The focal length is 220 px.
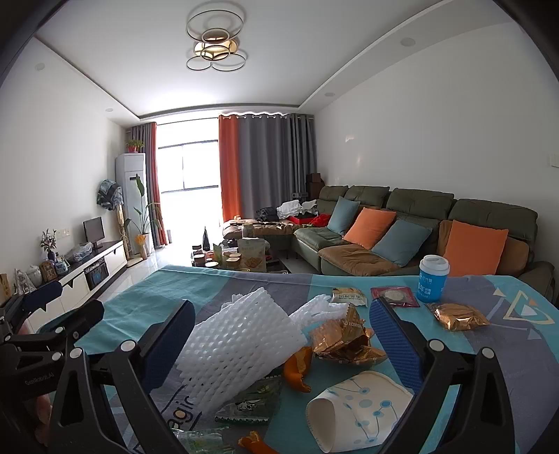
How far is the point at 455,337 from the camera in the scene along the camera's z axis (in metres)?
0.21

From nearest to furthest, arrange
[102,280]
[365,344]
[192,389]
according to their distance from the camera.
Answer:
[192,389] → [365,344] → [102,280]

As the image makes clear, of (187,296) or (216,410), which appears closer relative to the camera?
(216,410)

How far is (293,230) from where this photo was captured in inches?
98.30

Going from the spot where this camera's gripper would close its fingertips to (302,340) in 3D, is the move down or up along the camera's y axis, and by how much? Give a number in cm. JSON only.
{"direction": "down", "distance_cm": 4.8}

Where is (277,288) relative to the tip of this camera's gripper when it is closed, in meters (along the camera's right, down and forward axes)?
(-0.009, 0.050, 0.265)

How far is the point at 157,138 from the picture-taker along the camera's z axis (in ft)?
10.16

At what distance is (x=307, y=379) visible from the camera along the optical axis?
194mm

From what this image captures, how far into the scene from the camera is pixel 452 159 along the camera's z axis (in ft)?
3.83

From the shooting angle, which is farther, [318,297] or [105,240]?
[105,240]

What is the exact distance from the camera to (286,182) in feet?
12.26

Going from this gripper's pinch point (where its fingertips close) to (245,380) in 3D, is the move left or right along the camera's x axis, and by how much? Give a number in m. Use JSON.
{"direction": "left", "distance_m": 0.031}

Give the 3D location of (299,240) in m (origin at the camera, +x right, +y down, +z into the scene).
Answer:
(0.194, -0.023, 2.281)

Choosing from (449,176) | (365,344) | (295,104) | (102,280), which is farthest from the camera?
(295,104)

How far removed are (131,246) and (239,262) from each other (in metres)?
2.62

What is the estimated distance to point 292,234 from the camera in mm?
2461

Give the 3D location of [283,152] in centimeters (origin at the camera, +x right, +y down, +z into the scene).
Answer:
(3.9, -159.4, 360.5)

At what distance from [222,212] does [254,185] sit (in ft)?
2.38

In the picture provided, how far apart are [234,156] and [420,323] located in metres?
3.65

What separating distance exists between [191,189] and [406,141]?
10.997 ft

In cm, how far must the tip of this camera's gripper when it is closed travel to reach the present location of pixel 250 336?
6.8

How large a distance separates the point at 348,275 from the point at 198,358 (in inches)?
51.62

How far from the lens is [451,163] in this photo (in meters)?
1.19

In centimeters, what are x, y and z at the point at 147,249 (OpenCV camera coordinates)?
(-213.8, 12.2, 297.5)

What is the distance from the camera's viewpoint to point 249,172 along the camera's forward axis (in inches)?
139.67

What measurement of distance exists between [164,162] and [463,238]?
165.64 inches
